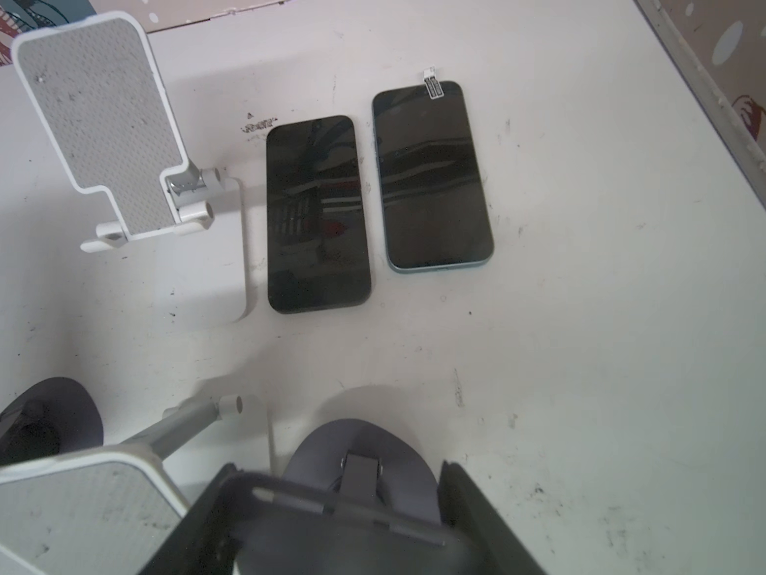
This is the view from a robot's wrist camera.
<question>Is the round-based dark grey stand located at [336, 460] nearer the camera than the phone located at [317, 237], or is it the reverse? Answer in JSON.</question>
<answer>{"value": "round-based dark grey stand"}</answer>
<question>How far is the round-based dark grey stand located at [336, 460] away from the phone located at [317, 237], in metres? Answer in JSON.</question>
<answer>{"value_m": 0.136}</answer>
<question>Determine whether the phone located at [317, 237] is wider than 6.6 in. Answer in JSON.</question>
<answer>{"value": false}</answer>
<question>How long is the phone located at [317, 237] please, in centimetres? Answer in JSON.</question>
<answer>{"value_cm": 14.6}</answer>
